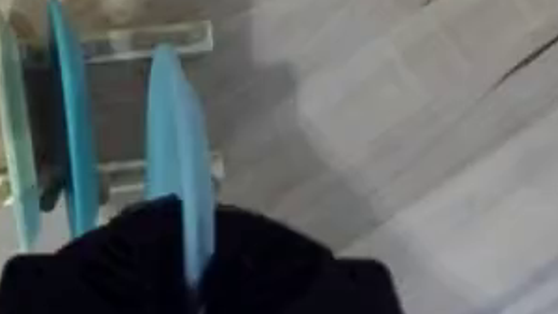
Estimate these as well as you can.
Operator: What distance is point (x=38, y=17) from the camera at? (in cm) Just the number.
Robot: 34.0
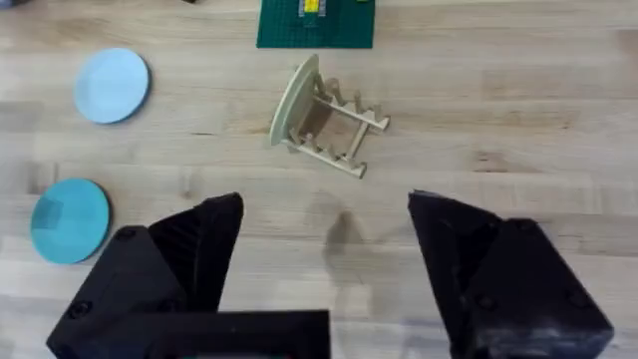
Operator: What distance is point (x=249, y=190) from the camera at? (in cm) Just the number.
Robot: 47.0
